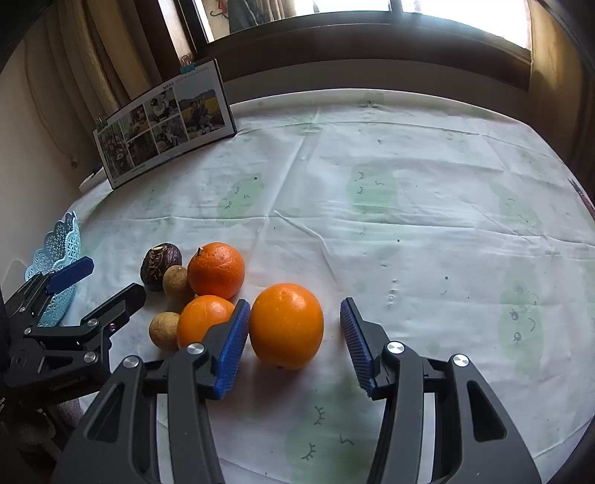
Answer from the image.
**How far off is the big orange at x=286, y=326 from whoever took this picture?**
9.5 cm.

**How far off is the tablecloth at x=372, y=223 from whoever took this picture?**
16.1 cm.

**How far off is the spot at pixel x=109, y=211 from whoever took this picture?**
29.3 cm.

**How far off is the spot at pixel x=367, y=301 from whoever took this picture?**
12.6 cm.

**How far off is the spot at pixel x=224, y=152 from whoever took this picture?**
29.5 cm.

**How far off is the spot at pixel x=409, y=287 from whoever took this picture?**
12.4 cm.

